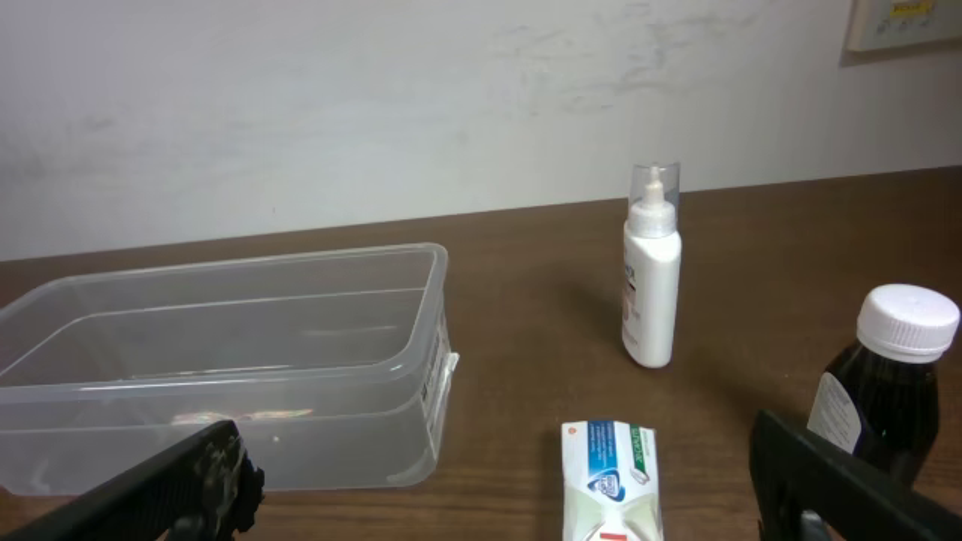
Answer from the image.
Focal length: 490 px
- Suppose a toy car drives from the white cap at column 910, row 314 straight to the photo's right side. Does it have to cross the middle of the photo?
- no
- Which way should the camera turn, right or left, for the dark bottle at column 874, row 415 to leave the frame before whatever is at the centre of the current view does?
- left
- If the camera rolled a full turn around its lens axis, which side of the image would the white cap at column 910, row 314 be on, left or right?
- right
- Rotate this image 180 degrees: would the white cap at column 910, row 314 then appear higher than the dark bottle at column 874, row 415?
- no
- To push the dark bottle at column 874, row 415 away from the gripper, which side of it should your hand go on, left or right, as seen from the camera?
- left
